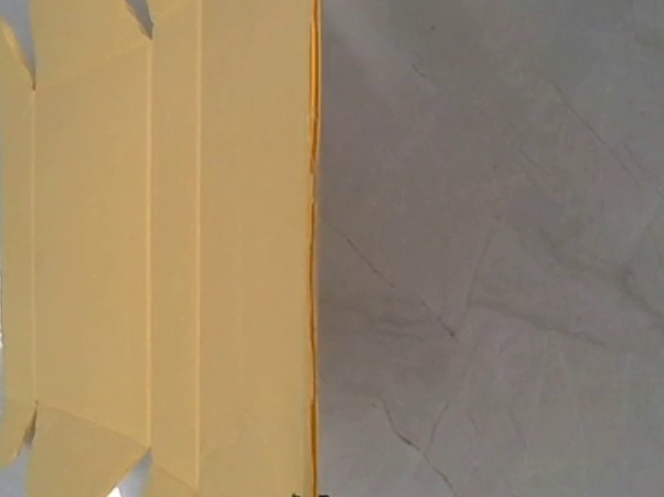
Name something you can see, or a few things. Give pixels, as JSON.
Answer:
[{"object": "paper box", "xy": [241, 209]}]

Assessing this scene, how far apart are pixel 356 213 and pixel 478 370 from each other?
0.306ft

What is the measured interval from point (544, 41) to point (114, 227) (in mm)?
218

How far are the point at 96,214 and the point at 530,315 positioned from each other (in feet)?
0.645

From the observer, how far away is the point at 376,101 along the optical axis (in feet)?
1.111

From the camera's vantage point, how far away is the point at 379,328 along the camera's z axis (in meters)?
0.327

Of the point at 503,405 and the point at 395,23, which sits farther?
the point at 395,23

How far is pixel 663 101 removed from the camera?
332 mm

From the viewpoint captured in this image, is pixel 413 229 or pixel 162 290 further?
pixel 413 229

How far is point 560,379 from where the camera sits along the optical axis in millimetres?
321

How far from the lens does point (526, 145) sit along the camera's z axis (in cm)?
33.3

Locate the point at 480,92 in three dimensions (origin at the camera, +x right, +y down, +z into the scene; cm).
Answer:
(7.0, -7.3, 33.6)

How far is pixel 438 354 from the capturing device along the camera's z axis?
325mm

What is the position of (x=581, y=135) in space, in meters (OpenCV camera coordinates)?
(0.116, -0.053, 0.332)

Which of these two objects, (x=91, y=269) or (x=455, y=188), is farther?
(x=455, y=188)

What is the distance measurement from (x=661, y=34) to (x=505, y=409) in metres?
0.190

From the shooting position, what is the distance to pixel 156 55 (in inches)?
9.67

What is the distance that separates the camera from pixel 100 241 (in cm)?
26.0
